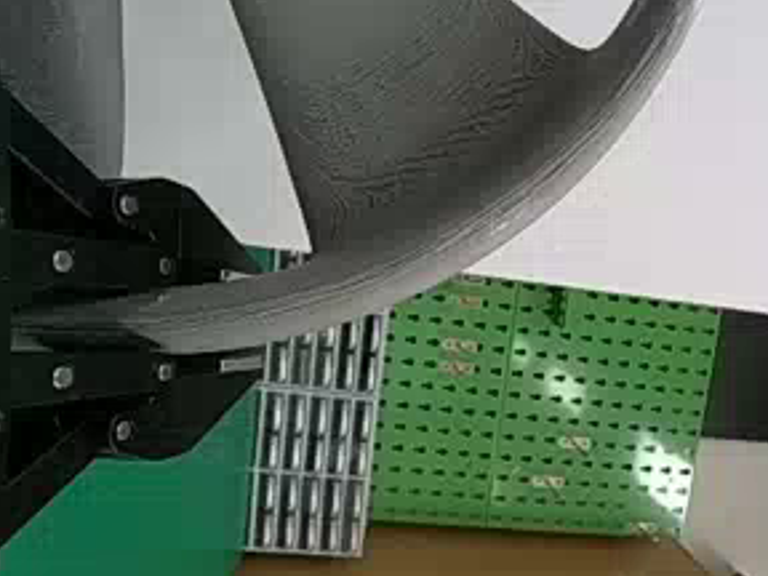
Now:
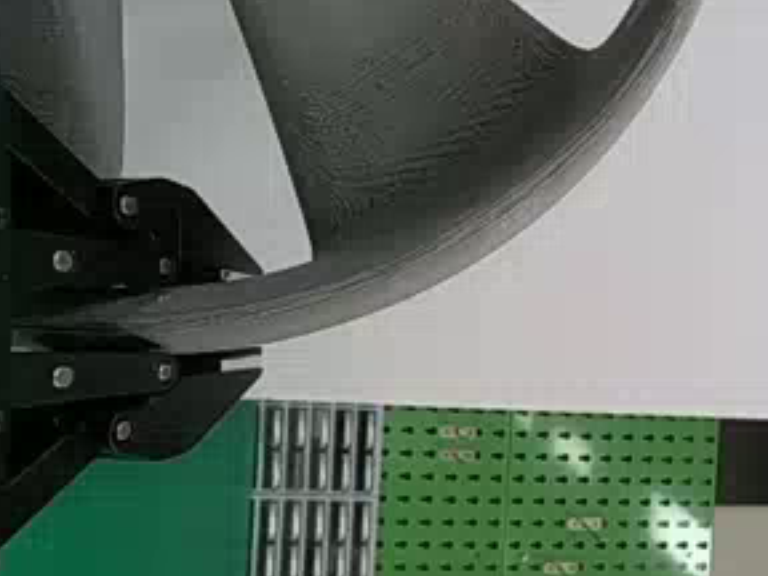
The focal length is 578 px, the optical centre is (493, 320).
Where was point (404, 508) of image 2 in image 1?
[402, 413]
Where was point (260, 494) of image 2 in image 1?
[266, 386]
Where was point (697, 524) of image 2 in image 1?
[682, 452]
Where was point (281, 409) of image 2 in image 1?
hidden
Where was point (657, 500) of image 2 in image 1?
[646, 426]
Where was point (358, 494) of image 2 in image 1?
[360, 394]
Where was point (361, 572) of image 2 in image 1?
[359, 466]
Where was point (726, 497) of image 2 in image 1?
[713, 428]
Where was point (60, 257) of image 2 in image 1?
on the gripper
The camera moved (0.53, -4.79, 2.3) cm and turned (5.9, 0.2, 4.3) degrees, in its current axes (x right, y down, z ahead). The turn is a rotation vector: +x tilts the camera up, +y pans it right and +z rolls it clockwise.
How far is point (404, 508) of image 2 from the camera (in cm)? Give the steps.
Same point in image 1: (402, 413)
Lens distortion: small
Corrected for the turn = (402, 413) rotated by (-5.9, -0.2, -4.3) degrees = (407, 482)
Disparity in y = 482 - 508 = -26 px
Pixels from centre = 482 - 320 = 162 px
Depth = (focal length · move down - pixels from centre · move ahead) / disparity = (578 · (-4.79) - 162 · 2.3) / (-26) = (-2768.62 - 372.6) / (-26) = -3141.22 / (-26) = 120.8 cm
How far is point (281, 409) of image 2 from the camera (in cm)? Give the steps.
Same point in image 1: hidden, so can't triangulate
Estimated depth ≈ 104.0 cm
